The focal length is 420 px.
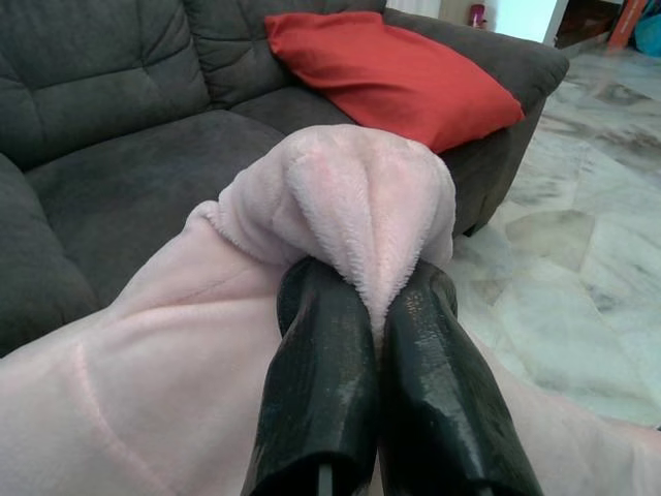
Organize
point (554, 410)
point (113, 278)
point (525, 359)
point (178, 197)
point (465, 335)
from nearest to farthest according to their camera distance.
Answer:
point (465, 335)
point (554, 410)
point (113, 278)
point (178, 197)
point (525, 359)

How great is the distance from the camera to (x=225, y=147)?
820mm

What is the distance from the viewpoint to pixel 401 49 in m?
1.034

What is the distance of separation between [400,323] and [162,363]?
70 millimetres

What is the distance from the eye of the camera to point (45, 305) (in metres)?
0.446

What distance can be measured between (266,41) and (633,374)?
1.205 meters

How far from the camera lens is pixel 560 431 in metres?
0.143

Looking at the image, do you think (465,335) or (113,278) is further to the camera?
(113,278)

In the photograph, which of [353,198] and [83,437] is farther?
[83,437]

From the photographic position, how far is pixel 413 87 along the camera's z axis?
2.797 feet

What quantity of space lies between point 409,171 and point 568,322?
1.201m

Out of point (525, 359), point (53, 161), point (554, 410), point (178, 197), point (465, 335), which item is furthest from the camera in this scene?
point (525, 359)

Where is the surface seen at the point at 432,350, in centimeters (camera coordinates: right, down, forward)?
(1.4, 1.6, 6.0)

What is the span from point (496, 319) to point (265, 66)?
887 millimetres

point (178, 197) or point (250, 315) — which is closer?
point (250, 315)

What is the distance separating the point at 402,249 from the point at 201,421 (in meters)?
0.069

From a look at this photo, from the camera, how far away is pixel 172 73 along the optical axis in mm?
939

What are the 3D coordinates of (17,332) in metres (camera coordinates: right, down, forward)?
(-0.323, 0.092, 0.421)

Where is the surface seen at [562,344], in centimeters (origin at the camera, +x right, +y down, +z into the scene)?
(57.3, 25.8, 104.1)

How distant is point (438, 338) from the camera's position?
61 mm

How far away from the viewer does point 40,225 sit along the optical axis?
22.84 inches

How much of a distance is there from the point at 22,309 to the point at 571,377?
1058 mm

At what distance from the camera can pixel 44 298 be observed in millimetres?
450
